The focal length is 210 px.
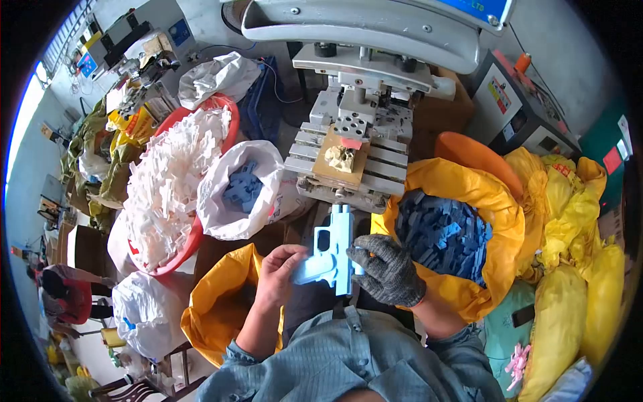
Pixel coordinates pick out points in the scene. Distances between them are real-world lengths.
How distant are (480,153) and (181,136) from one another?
3.991 feet

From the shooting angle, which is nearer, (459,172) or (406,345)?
(406,345)

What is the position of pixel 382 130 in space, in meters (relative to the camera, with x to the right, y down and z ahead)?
(0.159, -0.206, 0.512)

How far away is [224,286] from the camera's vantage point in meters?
0.632

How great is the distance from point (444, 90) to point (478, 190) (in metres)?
0.833

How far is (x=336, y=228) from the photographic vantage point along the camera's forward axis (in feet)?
1.072

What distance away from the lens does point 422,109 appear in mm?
1082

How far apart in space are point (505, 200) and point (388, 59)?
0.474 metres

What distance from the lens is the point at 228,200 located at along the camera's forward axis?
3.135 ft

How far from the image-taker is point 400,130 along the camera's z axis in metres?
0.507

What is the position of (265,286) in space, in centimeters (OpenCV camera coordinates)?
(-9.6, 13.0, 31.2)

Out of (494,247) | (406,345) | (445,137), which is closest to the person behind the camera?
(406,345)

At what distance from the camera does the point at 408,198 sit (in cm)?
60.6

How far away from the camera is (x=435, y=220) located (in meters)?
0.631

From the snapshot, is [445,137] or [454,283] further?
[445,137]

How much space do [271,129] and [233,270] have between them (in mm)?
1122

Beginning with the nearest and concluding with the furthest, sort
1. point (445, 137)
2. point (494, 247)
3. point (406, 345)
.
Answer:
1. point (406, 345)
2. point (494, 247)
3. point (445, 137)

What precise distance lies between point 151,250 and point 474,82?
77.69 inches

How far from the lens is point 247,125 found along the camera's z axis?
1.094 m

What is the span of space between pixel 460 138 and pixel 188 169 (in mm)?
1018

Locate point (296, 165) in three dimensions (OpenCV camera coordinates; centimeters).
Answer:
(-5.3, -8.0, 39.1)

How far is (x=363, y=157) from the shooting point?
381mm
